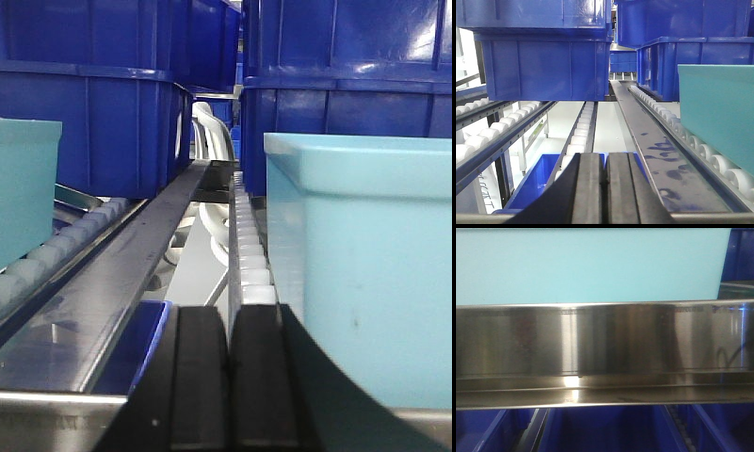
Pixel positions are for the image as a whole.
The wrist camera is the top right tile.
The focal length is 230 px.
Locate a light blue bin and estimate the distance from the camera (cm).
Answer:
[717,117], 27.7 cm

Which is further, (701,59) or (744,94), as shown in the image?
(701,59)

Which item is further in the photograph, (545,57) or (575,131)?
(545,57)

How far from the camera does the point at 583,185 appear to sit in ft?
0.275

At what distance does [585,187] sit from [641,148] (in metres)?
0.231

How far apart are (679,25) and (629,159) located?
78.4cm

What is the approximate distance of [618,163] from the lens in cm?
9.8

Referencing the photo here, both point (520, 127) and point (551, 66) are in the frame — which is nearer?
point (520, 127)

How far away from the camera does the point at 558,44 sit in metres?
0.571

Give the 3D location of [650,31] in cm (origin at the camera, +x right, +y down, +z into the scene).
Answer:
(18.0, -24.8, 80.8)

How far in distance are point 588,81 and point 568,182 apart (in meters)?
0.524

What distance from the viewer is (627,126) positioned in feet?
1.426

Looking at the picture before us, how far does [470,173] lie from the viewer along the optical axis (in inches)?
11.23

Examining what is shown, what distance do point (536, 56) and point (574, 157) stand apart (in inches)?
20.29

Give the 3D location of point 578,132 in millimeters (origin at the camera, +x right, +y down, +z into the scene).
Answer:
(-35, 51, 375)

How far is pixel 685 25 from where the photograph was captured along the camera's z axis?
30.62 inches

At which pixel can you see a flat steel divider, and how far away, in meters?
[656, 154], 0.286 meters

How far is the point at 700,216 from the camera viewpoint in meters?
0.170

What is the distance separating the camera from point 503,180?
1.000m
